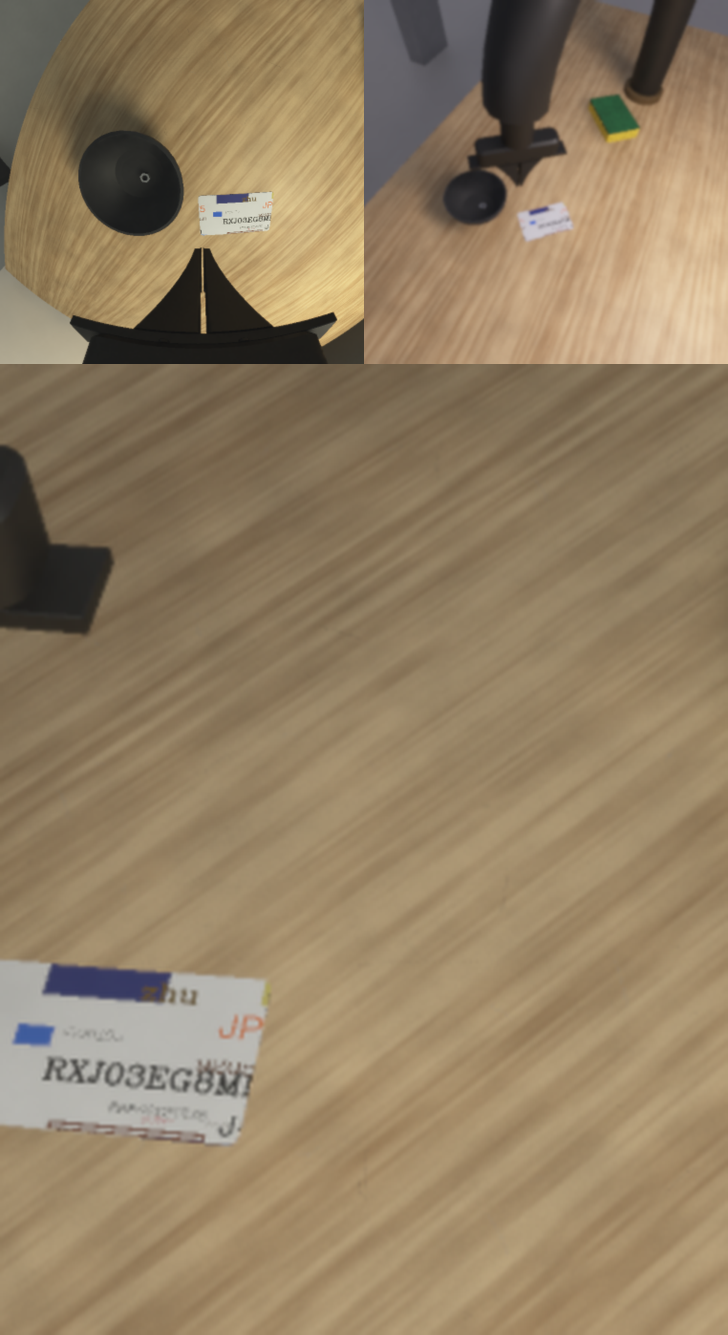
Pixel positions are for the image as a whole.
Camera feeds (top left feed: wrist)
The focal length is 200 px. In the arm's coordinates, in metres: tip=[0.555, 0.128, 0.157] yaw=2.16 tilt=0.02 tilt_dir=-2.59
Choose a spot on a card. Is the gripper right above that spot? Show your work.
Card: at (235, 213)
Where the gripper would land: (201, 196)
Error right in the image ~ 0.039 m
Error up in the image ~ -0.023 m
Image right, in the arm's axes = (cos(yaw), sin(yaw)) = (cos(2.16), sin(2.16)) = (-0.556, 0.831)
Image up, in the arm's axes = (-sin(yaw), cos(yaw)) = (-0.831, -0.556)
Move = error right * image right + error up * image up = 0.039 * (-0.556, 0.831) + (-0.023) * (-0.831, -0.556) = (-0.003, 0.045) m
New position = tip + move = (0.555, 0.128) + (-0.003, 0.045) = (0.552, 0.173) m
Length of the move = sqrt((-0.003)**2 + 0.045**2) = 0.045 m
Lined up (within 0.02 m)? 0.045 >= 0.02, so no
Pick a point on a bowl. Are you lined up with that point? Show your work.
Bowl: at (124, 186)
Where the gripper would land: (201, 196)
Error right in the image ~ -0.085 m
Error up in the image ~ 0.013 m
Image right, in the arm's axes = (cos(yaw), sin(yaw)) = (cos(2.16), sin(2.16)) = (-0.556, 0.831)
Image up, in the arm's axes = (-sin(yaw), cos(yaw)) = (-0.831, -0.556)
Move = error right * image right + error up * image up = -0.085 * (-0.556, 0.831) + 0.013 * (-0.831, -0.556) = (0.036, -0.078) m
New position = tip + move = (0.555, 0.128) + (0.036, -0.078) = (0.591, 0.050) m
Length of the move = sqrt(0.036**2 + (-0.078)**2) = 0.086 m
Lined up (within 0.02 m)? 0.086 >= 0.02, so no
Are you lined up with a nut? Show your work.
Nut: at (145, 179)
Where the gripper would land: (201, 196)
Error right in the image ~ -0.058 m
Error up in the image ~ 0.022 m
Image right, in the arm's axes = (cos(yaw), sin(yaw)) = (cos(2.16), sin(2.16)) = (-0.556, 0.831)
Image up, in the arm's axes = (-sin(yaw), cos(yaw)) = (-0.831, -0.556)
Move = error right * image right + error up * image up = -0.058 * (-0.556, 0.831) + 0.022 * (-0.831, -0.556) = (0.014, -0.060) m
New position = tip + move = (0.555, 0.128) + (0.014, -0.060) = (0.569, 0.068) m
Length of the move = sqrt(0.014**2 + (-0.060)**2) = 0.062 m
Lined up (within 0.02 m)? 0.062 >= 0.02, so no
